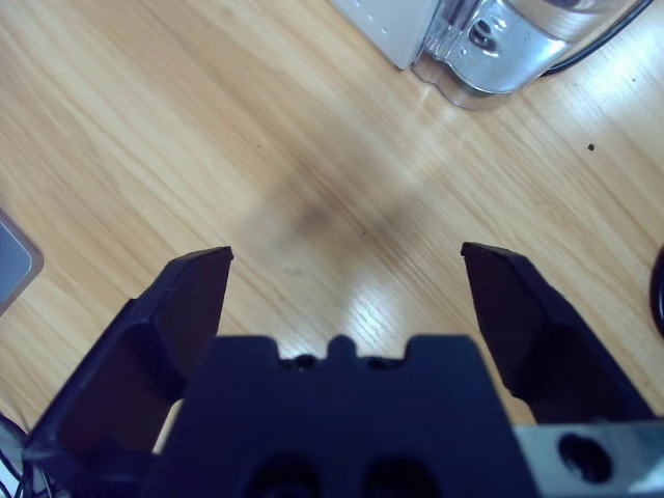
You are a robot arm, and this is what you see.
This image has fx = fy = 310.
camera to the spot at 386,326 distance pls
Answer in cm. No need to be exact.
Answer: 22 cm.
The spot at 45,221 — depth? Answer in cm. No need to be exact.
Answer: 21 cm.
For this image, is the spot at 304,162 less than 10 cm away from the camera? Answer yes or no.
Answer: No.
